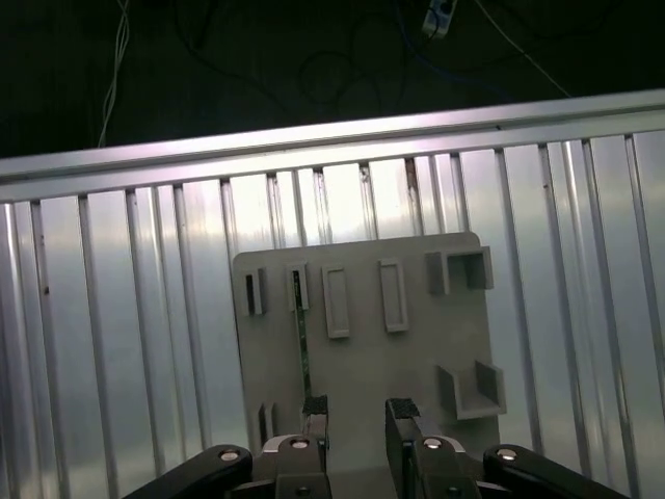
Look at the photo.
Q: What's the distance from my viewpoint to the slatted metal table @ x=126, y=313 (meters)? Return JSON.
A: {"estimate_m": 0.341}
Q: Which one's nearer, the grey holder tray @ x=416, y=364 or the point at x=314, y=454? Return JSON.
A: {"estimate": "point at x=314, y=454"}
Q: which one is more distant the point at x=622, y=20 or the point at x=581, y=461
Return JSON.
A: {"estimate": "point at x=622, y=20"}
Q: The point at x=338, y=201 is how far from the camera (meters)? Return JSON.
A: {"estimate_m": 0.351}
